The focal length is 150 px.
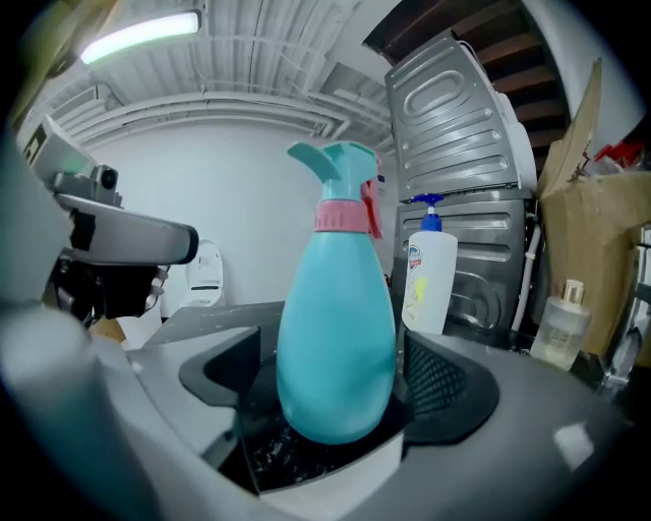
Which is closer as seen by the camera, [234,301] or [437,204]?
[437,204]

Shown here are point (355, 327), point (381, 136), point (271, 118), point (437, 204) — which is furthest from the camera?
point (381, 136)

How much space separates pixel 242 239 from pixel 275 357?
68.98 inches

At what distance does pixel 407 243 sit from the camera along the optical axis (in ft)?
2.024

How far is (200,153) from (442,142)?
7.355 ft

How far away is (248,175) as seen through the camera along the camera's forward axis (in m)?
1.559

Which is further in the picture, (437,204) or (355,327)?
(437,204)

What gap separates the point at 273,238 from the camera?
175.6cm

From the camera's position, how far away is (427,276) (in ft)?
0.581

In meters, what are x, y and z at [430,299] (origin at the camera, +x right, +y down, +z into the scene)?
(0.134, 0.055, 0.174)

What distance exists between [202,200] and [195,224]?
272 mm

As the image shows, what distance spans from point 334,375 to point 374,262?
6.0cm

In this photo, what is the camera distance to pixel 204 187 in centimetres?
137.1

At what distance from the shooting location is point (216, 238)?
1.488 m

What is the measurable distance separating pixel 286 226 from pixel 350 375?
1867 mm

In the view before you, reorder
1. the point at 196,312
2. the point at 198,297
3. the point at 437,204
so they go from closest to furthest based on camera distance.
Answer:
the point at 196,312, the point at 437,204, the point at 198,297

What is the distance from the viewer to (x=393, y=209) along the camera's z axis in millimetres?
2506

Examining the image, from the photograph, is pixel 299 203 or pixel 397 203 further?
pixel 397 203

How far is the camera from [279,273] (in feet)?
5.993

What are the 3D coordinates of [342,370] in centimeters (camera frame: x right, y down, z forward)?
(0.7, 5.2, 6.1)

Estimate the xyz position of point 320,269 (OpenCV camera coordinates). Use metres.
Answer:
(-0.003, 0.006, 0.072)

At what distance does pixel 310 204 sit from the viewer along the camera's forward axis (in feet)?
6.251

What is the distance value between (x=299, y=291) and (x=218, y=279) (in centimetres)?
178.3
